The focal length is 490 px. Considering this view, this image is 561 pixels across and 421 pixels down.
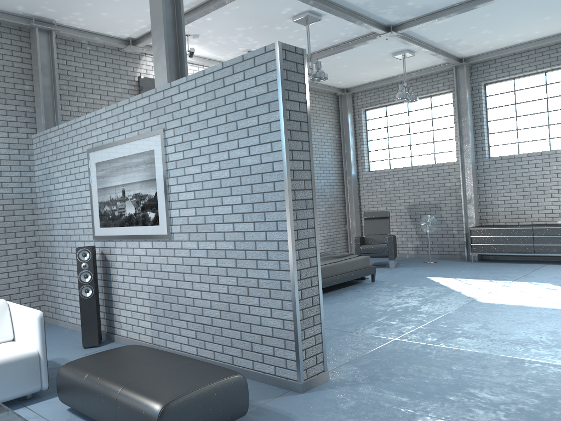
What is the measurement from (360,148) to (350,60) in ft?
9.22

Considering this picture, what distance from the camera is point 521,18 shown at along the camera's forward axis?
24.8 ft

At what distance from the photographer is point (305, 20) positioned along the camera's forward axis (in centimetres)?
690

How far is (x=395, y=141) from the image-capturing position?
11.2 meters

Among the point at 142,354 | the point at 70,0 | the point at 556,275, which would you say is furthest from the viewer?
the point at 556,275

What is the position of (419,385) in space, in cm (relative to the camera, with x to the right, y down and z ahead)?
(99, 124, 345)

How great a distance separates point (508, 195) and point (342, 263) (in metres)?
4.14

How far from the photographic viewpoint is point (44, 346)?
369cm

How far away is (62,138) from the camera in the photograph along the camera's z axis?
5.86 meters

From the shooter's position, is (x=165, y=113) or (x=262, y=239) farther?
(x=165, y=113)

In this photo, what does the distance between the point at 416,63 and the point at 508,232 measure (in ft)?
12.3

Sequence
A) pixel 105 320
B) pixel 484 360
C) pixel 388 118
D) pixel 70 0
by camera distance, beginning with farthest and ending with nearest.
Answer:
pixel 388 118 > pixel 70 0 > pixel 105 320 > pixel 484 360

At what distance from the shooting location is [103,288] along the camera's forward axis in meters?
5.36

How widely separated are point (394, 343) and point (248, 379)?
147 centimetres

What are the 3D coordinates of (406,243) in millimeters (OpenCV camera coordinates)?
(2820, 743, 10897)

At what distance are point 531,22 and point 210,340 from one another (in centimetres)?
717

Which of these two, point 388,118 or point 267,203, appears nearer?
point 267,203

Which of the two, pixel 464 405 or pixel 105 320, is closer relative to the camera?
pixel 464 405

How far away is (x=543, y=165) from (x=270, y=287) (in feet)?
24.2

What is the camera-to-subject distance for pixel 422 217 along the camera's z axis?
10.6 metres

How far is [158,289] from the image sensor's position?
4632mm

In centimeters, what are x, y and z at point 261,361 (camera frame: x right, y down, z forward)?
(-14, 116, 372)

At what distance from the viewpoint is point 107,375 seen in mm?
3080
